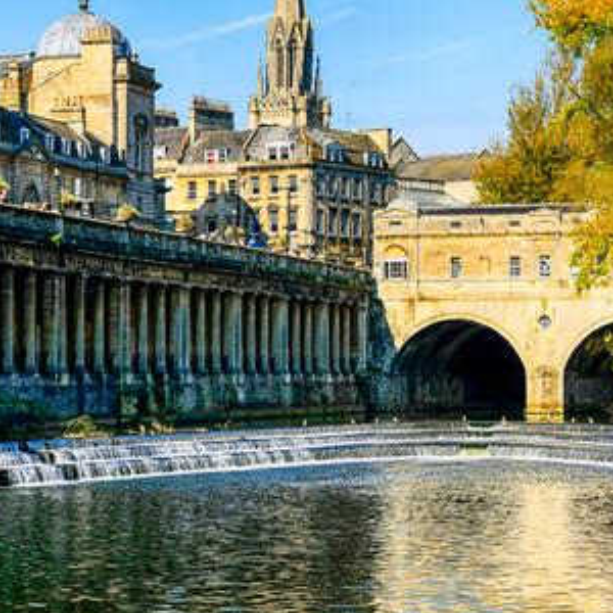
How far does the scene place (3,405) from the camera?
203ft

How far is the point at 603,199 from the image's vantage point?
45.3 m

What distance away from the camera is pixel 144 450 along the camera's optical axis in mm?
57662

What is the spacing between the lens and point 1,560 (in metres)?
34.1

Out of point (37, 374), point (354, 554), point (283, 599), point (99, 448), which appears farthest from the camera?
point (37, 374)

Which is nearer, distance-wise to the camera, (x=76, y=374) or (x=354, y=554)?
(x=354, y=554)

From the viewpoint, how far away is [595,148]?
49.7 metres

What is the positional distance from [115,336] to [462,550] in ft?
140

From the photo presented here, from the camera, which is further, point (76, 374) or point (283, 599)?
point (76, 374)

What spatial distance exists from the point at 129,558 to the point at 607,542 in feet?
29.8

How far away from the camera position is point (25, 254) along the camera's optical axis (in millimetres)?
68727

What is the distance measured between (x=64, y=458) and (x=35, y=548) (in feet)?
58.2

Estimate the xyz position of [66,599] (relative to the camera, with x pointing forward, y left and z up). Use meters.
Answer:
(29.78, 3.58, -4.37)

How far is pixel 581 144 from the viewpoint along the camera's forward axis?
50.8 metres

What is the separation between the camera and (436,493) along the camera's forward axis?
49109mm

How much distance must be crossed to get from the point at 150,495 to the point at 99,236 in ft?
94.9

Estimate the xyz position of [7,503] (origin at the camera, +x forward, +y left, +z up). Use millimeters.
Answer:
(44507, 6686, -4401)

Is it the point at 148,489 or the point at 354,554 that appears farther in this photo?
the point at 148,489

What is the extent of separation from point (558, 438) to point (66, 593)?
3922 centimetres

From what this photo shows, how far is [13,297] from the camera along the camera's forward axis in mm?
68400

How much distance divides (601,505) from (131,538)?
40.9 ft

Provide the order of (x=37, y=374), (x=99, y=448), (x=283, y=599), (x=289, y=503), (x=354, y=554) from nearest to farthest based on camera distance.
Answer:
(x=283, y=599), (x=354, y=554), (x=289, y=503), (x=99, y=448), (x=37, y=374)

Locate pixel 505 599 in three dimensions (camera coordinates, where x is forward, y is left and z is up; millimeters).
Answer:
(29466, -2941, -4326)
